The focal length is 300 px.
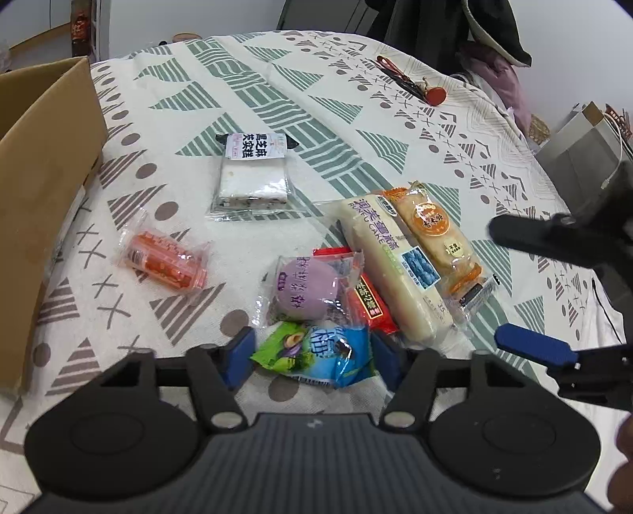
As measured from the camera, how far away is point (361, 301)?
172 mm

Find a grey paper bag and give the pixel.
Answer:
(582, 142)

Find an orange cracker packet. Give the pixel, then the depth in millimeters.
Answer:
(439, 237), 208 millimeters

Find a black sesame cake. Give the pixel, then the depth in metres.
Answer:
(253, 174), 0.201 metres

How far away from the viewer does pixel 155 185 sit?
0.187 m

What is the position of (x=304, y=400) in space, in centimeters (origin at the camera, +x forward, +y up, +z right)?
(14.3, -7.1, -0.5)

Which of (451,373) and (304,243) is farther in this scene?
(304,243)

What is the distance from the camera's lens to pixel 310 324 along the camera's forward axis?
0.496 ft

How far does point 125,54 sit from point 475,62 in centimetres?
130.7

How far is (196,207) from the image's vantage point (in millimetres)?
190

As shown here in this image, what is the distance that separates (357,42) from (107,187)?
0.563m

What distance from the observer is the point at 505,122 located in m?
0.441

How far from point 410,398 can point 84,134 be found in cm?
22.4

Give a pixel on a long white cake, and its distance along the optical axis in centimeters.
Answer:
(392, 269), 17.9 centimeters

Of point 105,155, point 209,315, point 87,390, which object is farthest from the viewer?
point 105,155

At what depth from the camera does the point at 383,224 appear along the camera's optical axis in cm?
19.5

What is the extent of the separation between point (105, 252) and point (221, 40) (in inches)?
15.09

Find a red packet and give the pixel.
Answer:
(368, 301)

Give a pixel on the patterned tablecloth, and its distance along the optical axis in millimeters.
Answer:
(277, 79), 310 millimeters

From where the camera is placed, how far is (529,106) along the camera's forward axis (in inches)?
26.14

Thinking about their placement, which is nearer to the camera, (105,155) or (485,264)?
(105,155)

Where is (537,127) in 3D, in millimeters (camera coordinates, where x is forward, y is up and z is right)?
(630, 415, 684)

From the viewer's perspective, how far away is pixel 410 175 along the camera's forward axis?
0.281m
